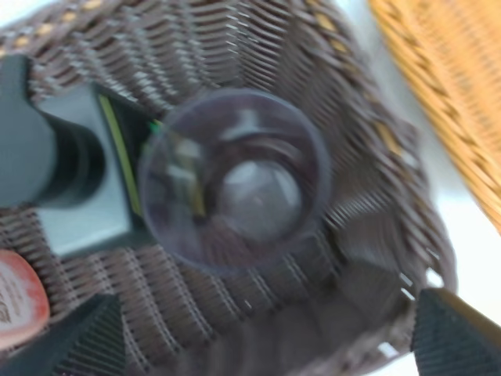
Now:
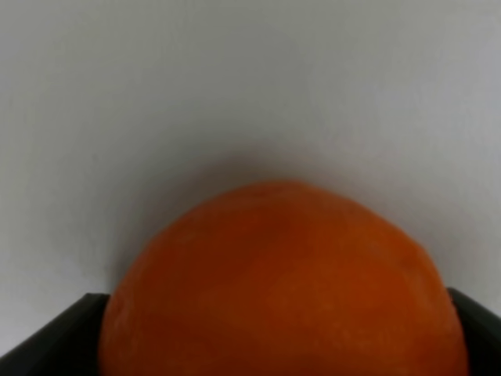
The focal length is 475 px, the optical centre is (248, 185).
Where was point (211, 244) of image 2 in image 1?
out of view
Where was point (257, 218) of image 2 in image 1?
out of view
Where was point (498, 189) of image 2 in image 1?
out of view
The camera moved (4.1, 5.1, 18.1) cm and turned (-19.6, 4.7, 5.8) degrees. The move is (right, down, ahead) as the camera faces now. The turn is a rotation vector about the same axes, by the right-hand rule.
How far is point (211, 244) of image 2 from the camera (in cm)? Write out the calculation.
Match in image 1: out of view, so can't triangulate
Depth by eye ≈ 8.4 cm
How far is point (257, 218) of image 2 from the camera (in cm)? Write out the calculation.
Match in image 1: out of view, so can't triangulate
Depth by eye ≈ 8.6 cm
